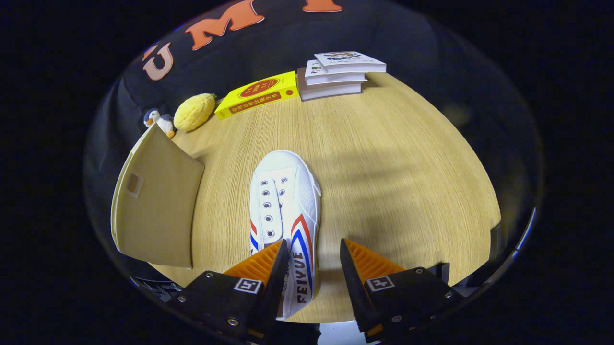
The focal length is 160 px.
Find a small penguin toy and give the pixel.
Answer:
[158, 120]

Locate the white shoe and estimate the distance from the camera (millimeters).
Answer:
[284, 211], 156 millimeters

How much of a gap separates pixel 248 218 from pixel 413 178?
0.24 meters

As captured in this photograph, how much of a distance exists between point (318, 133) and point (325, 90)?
0.17 meters

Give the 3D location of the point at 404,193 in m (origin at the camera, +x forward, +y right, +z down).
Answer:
(0.179, 0.119, 0.022)

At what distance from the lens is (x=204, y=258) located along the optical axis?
17.1 centimetres

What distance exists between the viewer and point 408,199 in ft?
0.57

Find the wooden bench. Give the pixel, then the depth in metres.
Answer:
(383, 182), 0.194 metres

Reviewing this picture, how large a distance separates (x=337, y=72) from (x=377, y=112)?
0.15 m

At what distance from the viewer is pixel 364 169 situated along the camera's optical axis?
0.21m

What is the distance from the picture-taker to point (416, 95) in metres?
0.32

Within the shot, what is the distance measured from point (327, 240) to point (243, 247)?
11.1 centimetres

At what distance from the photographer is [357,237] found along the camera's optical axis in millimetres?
162

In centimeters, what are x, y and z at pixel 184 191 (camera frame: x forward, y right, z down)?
(21.5, -23.2, 2.7)

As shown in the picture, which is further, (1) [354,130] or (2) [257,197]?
(1) [354,130]

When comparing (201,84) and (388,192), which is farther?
(201,84)

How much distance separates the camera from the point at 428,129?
0.23 m

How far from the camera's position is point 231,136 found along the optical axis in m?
0.33

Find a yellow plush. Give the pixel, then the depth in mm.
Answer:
(194, 111), 354 mm

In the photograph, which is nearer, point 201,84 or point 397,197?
point 397,197

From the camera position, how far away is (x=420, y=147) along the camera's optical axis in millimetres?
214

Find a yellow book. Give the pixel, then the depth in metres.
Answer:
(256,94), 0.354 metres
